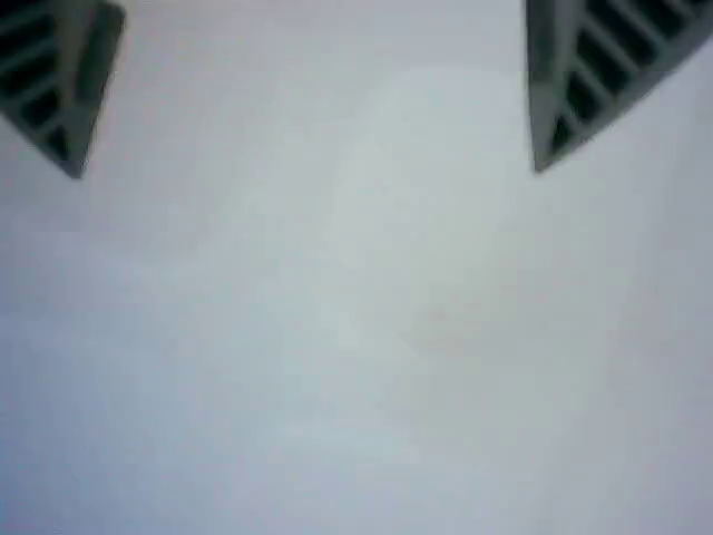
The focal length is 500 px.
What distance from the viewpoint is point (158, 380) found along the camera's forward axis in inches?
7.81

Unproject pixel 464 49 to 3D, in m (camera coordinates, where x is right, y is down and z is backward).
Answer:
(0.046, -0.094, -0.217)

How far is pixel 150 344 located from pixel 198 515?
2.65 inches

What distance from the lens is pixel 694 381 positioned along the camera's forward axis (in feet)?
0.64

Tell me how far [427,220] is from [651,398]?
0.11 m

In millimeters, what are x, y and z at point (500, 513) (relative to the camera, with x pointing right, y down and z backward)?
(54, 92, -190)

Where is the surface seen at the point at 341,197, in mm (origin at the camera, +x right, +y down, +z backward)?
(-6, -29, -208)

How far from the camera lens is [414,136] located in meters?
0.21

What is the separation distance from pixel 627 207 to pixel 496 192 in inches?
2.10

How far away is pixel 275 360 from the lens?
199mm

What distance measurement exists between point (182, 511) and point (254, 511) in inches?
1.08

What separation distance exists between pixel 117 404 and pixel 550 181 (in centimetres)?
19.5

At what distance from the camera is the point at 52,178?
0.677ft

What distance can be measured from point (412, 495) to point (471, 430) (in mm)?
33

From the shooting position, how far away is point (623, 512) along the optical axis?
0.19 metres

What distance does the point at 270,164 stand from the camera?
210mm

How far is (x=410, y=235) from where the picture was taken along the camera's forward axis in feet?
0.68

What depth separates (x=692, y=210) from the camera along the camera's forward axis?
8.10 inches
